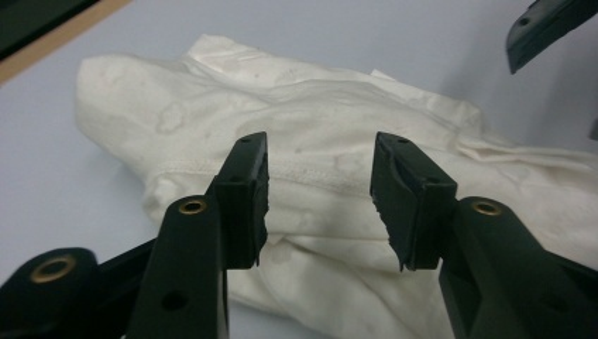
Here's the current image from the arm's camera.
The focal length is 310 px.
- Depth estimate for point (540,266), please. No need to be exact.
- around 0.05 m
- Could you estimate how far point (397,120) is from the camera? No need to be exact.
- around 0.13 m
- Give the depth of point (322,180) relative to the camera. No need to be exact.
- around 0.11 m
